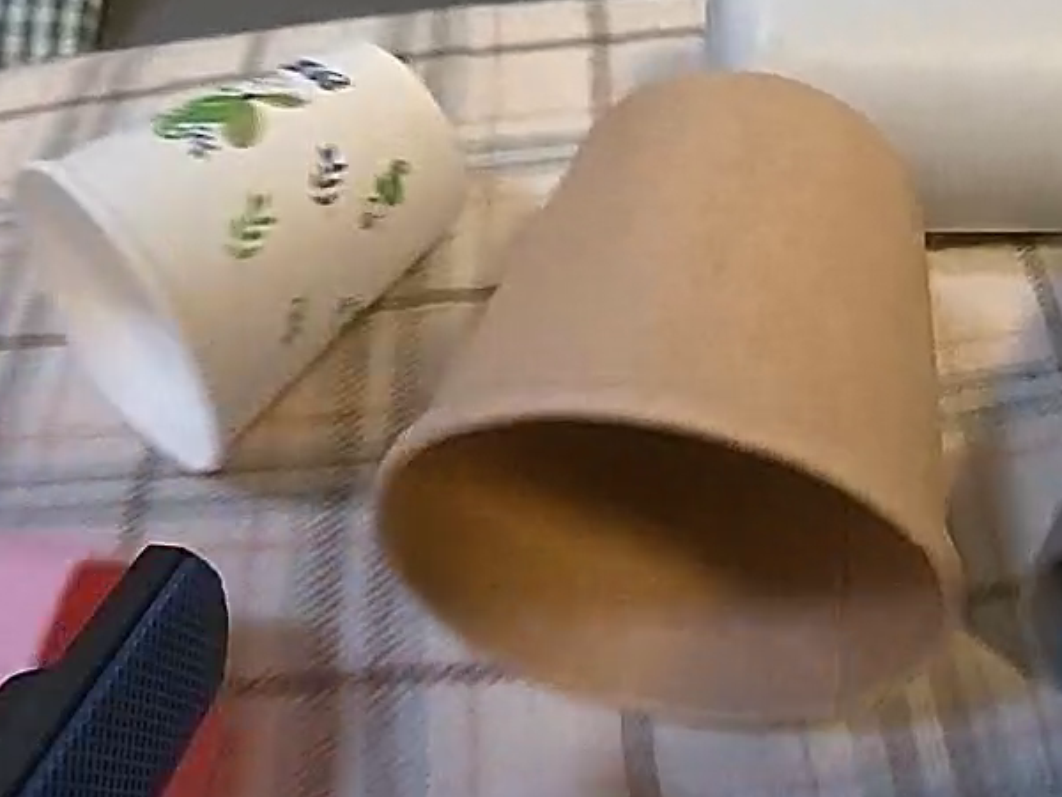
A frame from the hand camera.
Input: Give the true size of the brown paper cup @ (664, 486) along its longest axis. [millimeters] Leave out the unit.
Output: 111
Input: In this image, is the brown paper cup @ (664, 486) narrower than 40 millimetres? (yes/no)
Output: no
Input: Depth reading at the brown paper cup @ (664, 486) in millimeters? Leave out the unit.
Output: 207
